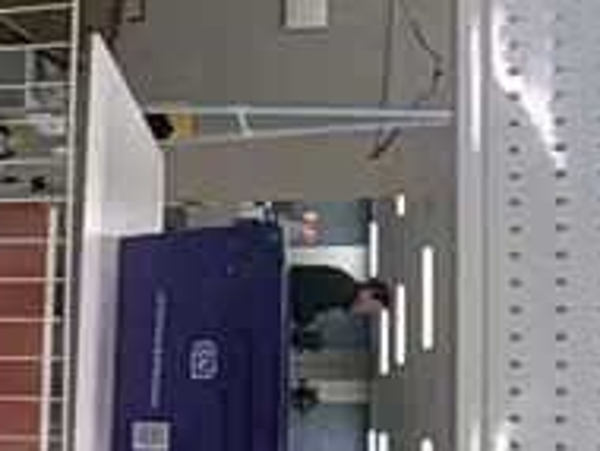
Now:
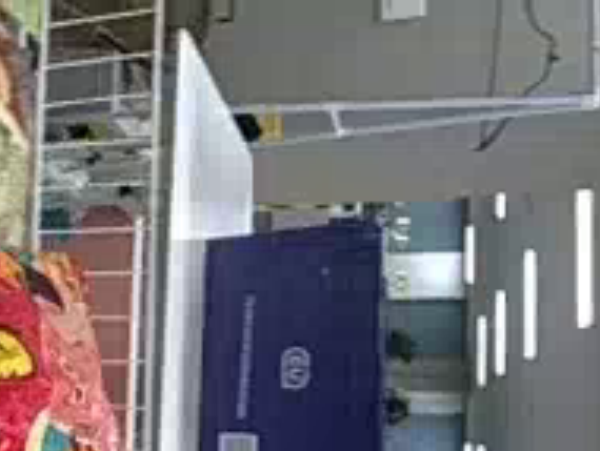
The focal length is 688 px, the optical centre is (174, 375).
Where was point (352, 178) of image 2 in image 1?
[261, 175]
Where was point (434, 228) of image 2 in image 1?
[340, 224]
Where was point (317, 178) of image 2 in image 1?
[228, 174]
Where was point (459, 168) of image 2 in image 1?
[356, 172]
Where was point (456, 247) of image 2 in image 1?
[361, 242]
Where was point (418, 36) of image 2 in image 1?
[320, 44]
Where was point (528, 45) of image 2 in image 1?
[418, 61]
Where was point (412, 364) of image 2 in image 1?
[319, 354]
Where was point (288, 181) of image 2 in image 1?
[201, 177]
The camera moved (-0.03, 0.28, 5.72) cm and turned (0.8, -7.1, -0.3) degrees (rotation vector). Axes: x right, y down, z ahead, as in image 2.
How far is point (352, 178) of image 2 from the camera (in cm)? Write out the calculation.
Match in image 1: (261, 175)
Lens distortion: small
Corrected for the turn = (261, 175) rotated by (-0.8, 7.1, 0.3) degrees = (350, 181)
Disparity in y = 181 − 178 = 3 px, too small to triangulate
Estimated depth ≈ 239.1 cm
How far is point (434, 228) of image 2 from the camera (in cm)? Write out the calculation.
Match in image 1: (340, 224)
Lens distortion: small
Corrected for the turn = (340, 224) rotated by (-0.8, 7.1, 0.3) degrees = (434, 230)
Disparity in y = 230 − 228 = 2 px, too small to triangulate
Estimated depth ≈ 839.0 cm
